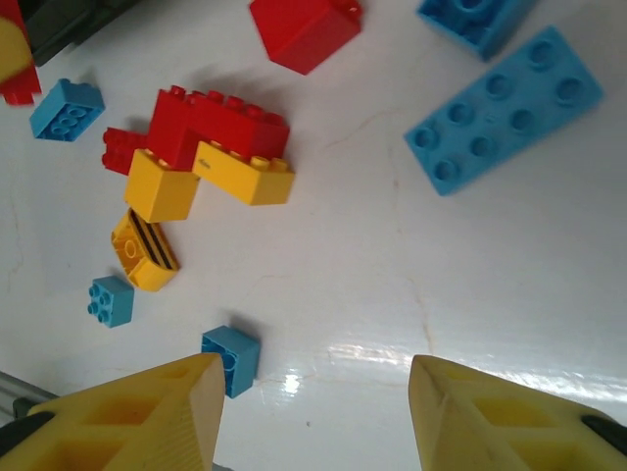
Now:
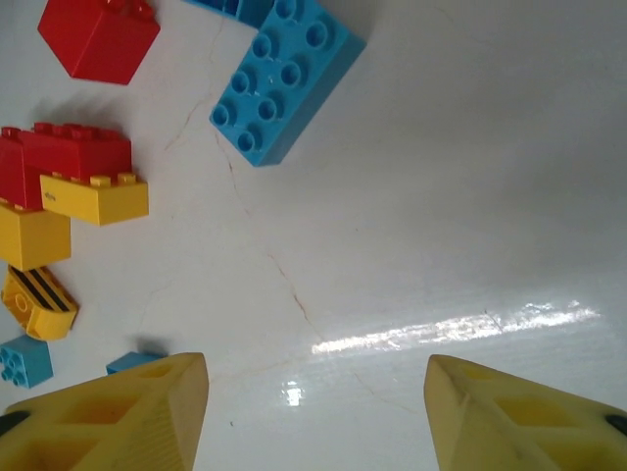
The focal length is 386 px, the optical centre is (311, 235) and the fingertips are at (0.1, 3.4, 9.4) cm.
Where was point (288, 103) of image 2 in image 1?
[504, 145]
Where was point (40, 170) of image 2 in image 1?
[200, 135]
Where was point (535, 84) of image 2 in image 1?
out of view
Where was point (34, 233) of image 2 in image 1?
[169, 190]
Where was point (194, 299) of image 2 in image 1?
[309, 297]
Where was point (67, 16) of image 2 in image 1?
[287, 2]
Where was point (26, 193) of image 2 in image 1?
[179, 153]
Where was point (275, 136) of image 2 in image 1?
[476, 173]
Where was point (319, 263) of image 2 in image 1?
[465, 302]
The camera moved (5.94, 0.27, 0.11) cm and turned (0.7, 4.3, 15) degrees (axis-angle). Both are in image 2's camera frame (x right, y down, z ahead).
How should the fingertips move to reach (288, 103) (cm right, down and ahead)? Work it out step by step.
Same point in image 1: (504, 145)
Lens distortion: small
With the camera's turn undone = (504, 145) rotated by (-0.7, -4.3, -15) degrees = (441, 111)
Parallax in x = 441 − 288 = 153 px
Pixels from centre = 441 − 311 = 130 px
Depth = (focal length × move right − pixels from centre × move ahead) ÷ parallax = (386 × 5.94 − 130 × 0.11) ÷ 153 = (2292.84 − 14.3) ÷ 153 = 2278.54 ÷ 153 = 14.9 cm
Right of the camera = (x − centre x) × depth ÷ focal length = (288 − 311) × 14.9 ÷ 386 = -0.9 cm
Down from the camera = (y − centre y) × depth ÷ focal length = (103 − 235) × 14.9 ÷ 386 = -5.1 cm
From the fingertips = (right, down, depth) − fingertips = (-0.9, -5.1, 14.9) − (0.1, 3.4, 9.4) = (-1.0, -8.5, 5.5) cm
If I closed now, would that point be between the fingertips? no
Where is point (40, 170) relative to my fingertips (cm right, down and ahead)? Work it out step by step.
Same point in image 1: (200, 135)
Lens distortion: small
With the camera's turn undone = (200, 135) rotated by (-0.7, -4.3, -15) degrees = (146, 174)
Parallax in x = 146 − 40 = 106 px
Pixels from centre = 146 − 311 = -165 px
Depth = (focal length × move right − pixels from centre × move ahead) ÷ parallax = (386 × 5.94 − (-165) × 0.11) ÷ 106 = (2292.84 − (-18.15)) ÷ 106 = 2310.99 ÷ 106 = 21.8 cm
Right of the camera ≈ -15.5 cm
Down from the camera ≈ -3.7 cm
From the fingertips = (right, down, depth) − fingertips = (-15.5, -3.7, 21.8) − (0.1, 3.4, 9.4) = (-15.6, -7.1, 12.4) cm
If I closed now, would that point be between the fingertips? no
